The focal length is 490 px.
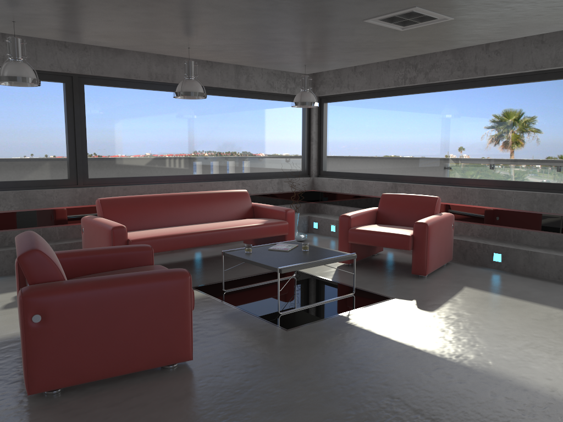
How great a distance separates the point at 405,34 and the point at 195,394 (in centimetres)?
393

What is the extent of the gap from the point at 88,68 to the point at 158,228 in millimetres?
2356

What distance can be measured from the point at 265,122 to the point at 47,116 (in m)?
3.55

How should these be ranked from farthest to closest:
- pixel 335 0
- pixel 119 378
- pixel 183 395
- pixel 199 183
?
pixel 199 183 > pixel 335 0 > pixel 119 378 > pixel 183 395

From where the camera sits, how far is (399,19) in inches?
174

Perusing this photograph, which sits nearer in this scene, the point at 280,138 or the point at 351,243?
the point at 351,243

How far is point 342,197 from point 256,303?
4.24 metres

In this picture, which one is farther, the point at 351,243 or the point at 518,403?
the point at 351,243

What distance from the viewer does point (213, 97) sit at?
7.82 metres

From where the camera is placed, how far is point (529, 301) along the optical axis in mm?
4832

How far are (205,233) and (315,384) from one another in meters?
3.07

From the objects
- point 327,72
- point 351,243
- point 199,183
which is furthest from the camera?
point 327,72

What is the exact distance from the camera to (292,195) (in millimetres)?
8884

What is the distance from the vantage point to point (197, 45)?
546cm

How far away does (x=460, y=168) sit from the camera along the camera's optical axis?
703 cm

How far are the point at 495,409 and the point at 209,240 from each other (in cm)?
379

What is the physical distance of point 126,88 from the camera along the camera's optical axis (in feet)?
22.7

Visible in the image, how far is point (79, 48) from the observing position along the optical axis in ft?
20.7

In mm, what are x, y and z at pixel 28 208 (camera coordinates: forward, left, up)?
(6132, 3177, 31)

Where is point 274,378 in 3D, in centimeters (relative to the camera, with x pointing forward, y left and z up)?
(319, 5, -110)

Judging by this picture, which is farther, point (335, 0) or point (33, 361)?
point (335, 0)

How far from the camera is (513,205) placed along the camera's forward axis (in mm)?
6294

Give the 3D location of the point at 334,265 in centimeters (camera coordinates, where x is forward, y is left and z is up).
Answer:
(629, -68, -71)
